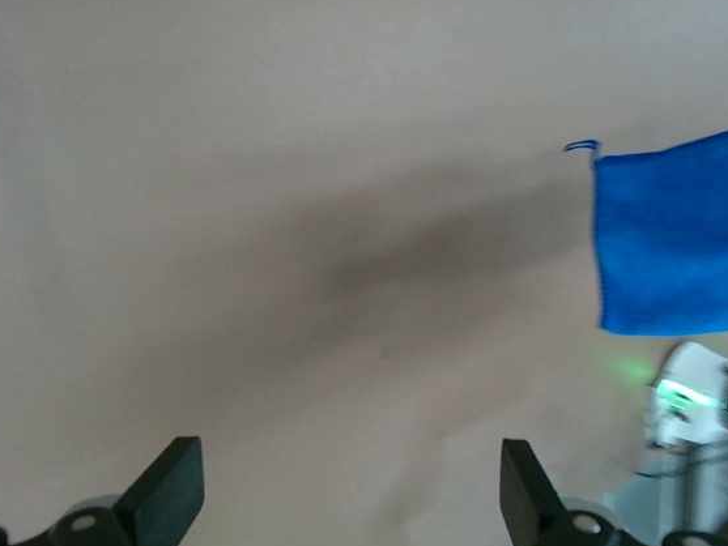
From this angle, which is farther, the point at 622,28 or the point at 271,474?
the point at 622,28

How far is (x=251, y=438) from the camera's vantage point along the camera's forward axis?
596 millimetres

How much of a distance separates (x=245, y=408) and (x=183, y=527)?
459 millimetres

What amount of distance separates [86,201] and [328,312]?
0.908 ft

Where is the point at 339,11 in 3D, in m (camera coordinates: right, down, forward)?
(-0.026, -0.278, 0.538)

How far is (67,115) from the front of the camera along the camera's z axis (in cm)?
44.8

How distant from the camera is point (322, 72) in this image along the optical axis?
1.785ft

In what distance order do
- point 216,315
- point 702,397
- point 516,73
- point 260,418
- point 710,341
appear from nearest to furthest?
point 216,315, point 260,418, point 516,73, point 702,397, point 710,341

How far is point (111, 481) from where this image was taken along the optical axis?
0.530 m

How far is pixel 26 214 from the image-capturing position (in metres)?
0.450

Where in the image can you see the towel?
(693, 239)

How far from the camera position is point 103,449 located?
0.520m

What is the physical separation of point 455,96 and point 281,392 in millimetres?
420

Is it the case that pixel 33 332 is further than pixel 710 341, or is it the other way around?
pixel 710 341

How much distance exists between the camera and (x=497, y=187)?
0.691m

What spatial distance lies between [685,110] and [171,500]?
100.3 centimetres

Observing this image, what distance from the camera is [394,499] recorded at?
0.723 m

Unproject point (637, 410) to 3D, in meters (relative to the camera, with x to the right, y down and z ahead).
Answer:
(0.545, 0.275, 0.981)
